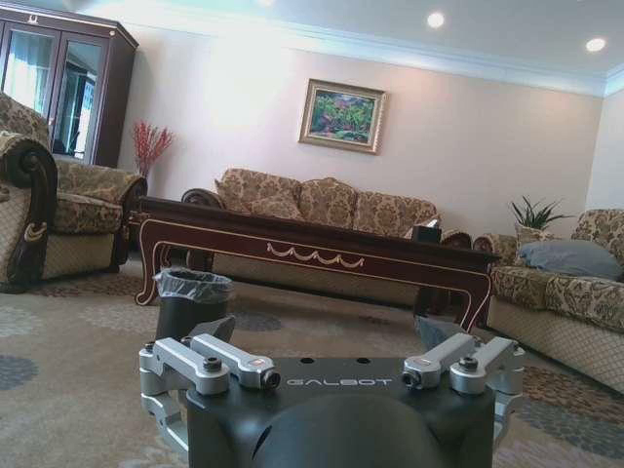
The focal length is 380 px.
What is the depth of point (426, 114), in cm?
384.2
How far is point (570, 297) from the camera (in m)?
1.743
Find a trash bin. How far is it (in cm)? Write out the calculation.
Pixel: (193, 296)
Endpoints: (161, 303), (227, 302)
Apparent size = sqrt((227 - 161)**2 + (303 - 302)**2) = 66 px
Physical size ~ 20.0 cm
Depth = focal length * physical size / apparent size = 380 * 20.0 / 66 = 115.2 cm
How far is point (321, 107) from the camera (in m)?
3.840
